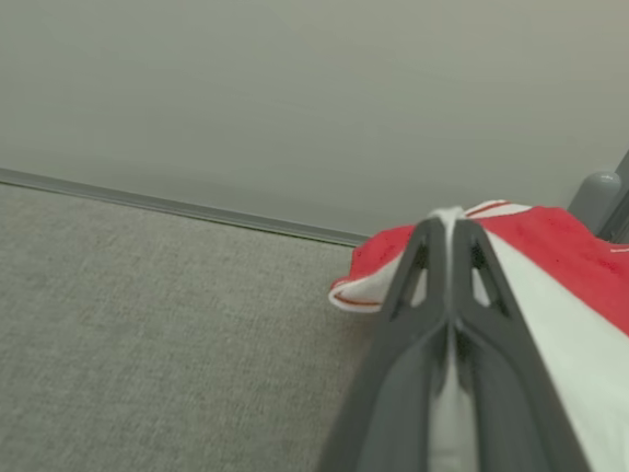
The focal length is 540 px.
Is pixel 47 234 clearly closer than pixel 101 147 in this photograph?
Yes

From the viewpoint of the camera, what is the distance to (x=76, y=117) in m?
0.504

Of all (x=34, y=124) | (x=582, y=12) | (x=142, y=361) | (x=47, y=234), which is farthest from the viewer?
(x=34, y=124)

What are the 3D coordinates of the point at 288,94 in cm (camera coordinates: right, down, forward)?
(-2.0, -11.5, 44.9)

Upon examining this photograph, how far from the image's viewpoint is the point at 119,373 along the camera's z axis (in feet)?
0.612

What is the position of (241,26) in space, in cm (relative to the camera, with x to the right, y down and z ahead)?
(-5.3, -15.4, 41.2)

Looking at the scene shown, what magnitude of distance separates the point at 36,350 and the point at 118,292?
0.030 metres

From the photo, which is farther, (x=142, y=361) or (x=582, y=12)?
(x=582, y=12)

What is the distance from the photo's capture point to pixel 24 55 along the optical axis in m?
0.464

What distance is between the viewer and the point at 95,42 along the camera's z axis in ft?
1.459

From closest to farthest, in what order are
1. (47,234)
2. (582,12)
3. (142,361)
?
(142,361)
(47,234)
(582,12)

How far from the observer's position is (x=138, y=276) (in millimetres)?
216

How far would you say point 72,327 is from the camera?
19.7cm

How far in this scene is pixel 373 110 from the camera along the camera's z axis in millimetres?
443

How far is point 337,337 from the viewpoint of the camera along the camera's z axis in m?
0.203

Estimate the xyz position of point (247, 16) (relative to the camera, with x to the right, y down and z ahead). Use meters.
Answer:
(-0.048, -0.160, 0.405)

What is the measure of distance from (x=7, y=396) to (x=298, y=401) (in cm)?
8.0

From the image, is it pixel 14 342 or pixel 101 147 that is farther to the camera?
pixel 101 147

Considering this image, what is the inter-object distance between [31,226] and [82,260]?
0.028 meters

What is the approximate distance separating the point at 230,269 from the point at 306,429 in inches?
2.88

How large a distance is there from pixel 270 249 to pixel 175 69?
0.268 metres

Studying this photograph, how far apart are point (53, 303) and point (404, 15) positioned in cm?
28.9

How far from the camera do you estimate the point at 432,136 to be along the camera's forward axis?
0.451 meters
